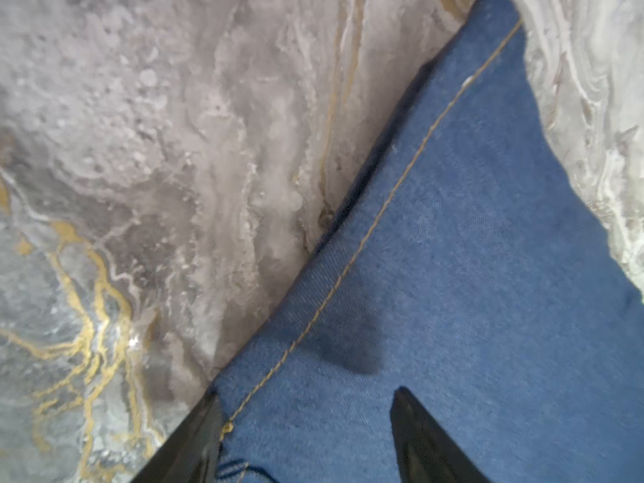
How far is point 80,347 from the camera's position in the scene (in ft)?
0.253

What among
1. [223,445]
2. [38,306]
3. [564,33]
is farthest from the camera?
[564,33]

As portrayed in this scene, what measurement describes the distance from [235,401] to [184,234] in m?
0.058

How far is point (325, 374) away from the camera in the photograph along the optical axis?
10.6cm

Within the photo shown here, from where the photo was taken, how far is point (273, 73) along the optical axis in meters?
0.081

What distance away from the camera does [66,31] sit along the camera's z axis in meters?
0.062

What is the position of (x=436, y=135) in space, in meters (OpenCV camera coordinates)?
(0.040, -0.035, 0.100)

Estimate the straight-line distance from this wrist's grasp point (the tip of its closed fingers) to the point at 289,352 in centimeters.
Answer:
1.7

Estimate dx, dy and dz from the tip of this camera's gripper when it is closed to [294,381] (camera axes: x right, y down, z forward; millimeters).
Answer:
(-4, -3, 9)

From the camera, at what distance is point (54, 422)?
0.258 feet

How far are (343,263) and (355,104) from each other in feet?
0.168

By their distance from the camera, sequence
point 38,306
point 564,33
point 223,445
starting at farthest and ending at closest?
point 564,33 > point 223,445 > point 38,306

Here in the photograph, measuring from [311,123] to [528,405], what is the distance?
0.182 m

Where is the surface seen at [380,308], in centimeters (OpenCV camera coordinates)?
(2.3, 2.5, 10.8)

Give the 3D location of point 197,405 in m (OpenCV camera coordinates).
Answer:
(-0.039, 0.048, 0.081)

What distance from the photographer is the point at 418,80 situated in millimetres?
97

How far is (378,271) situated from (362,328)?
0.074ft

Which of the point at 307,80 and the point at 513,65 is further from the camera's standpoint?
the point at 513,65

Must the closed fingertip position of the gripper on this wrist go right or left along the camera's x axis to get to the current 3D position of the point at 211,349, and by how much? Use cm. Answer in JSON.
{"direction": "left", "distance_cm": 3.2}

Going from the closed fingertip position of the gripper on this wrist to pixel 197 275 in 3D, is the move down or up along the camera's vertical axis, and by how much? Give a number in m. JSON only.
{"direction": "up", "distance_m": 0.043}

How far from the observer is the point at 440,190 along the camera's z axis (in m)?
0.105

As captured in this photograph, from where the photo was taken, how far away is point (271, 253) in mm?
93

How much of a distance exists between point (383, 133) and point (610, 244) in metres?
0.161

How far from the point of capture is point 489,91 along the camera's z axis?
4.15 inches

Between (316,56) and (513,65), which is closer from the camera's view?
(316,56)
